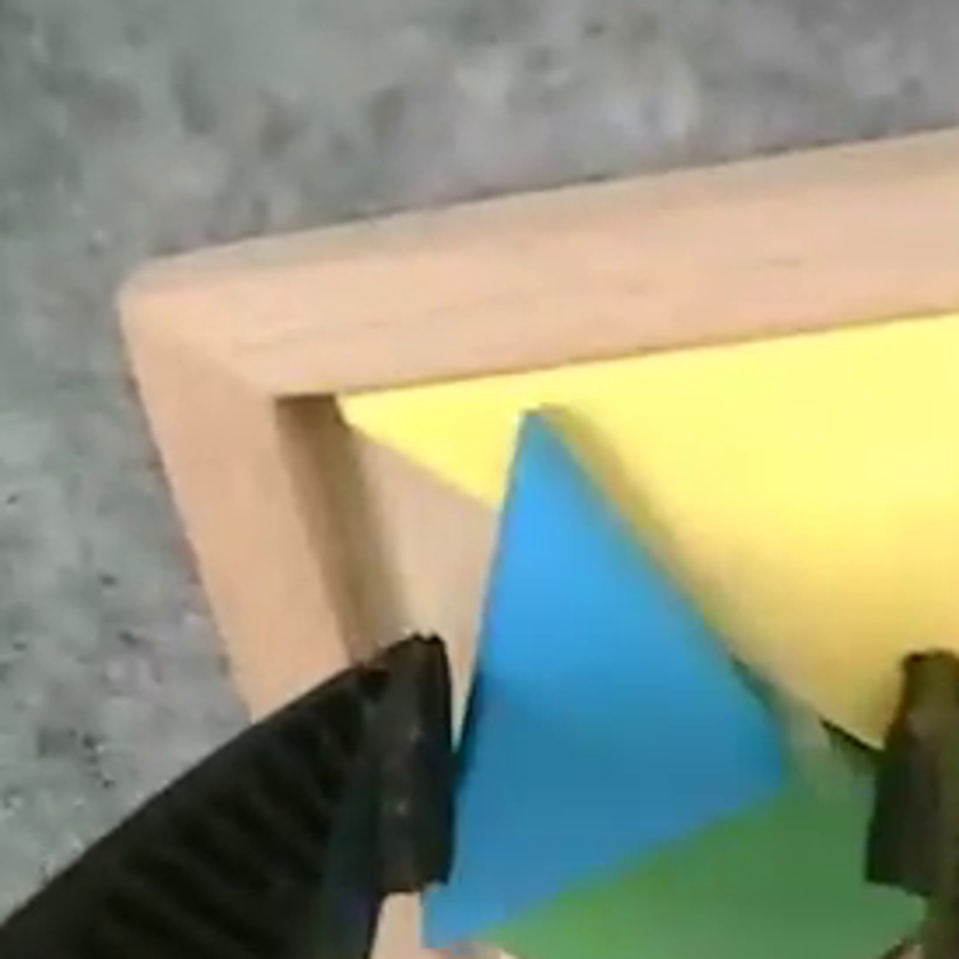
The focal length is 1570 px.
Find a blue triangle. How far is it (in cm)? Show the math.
Position in the image: (575, 694)
Endpoints: (472, 678), (782, 738)
Size in the image = sqrt((782 - 472)**2 + (738 - 678)**2) = 316 px
Real size ~ 2.4 cm
Depth = focal length * real size / size in the image = 1570 * 2.4 / 316 = 11.9 cm
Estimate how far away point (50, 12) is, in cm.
11.3
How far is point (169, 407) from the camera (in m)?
0.117
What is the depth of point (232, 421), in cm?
11.7
